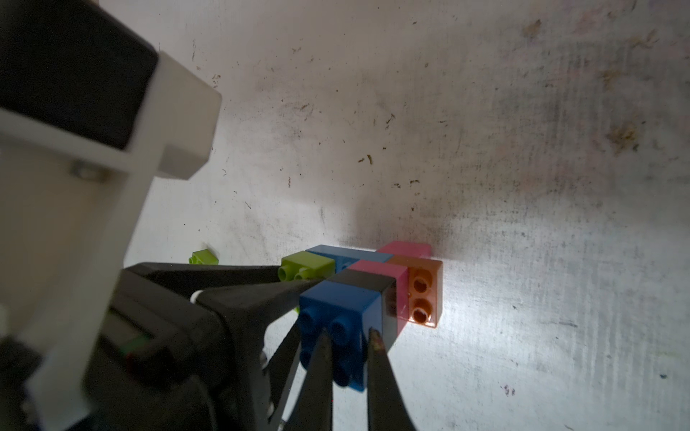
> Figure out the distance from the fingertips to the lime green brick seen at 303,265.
8.0 cm
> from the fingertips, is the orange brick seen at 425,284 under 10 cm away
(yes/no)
yes
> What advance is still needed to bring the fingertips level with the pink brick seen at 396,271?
4.3 cm
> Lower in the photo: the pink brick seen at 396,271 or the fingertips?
the fingertips
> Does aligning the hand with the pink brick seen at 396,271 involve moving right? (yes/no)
yes
